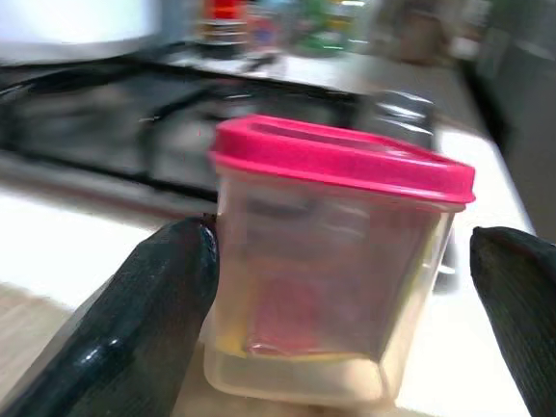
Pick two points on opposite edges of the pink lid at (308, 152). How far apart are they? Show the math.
Physical size ≈ 6.0 cm
Opposite edges: (216, 137), (474, 179)
Apparent size = √((474 - 216)² + (179 - 137)²) = 261 px
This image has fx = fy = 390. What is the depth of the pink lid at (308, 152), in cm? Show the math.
Depth = focal length · physical size / apparent size = 390 · 6.0 / 261 = 9.0 cm
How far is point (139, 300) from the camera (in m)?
0.062
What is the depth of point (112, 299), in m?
0.062
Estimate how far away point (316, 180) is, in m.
0.086
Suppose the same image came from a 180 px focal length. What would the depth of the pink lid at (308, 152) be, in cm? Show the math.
Depth = focal length · physical size / apparent size = 180 · 6.0 / 261 = 4.1 cm
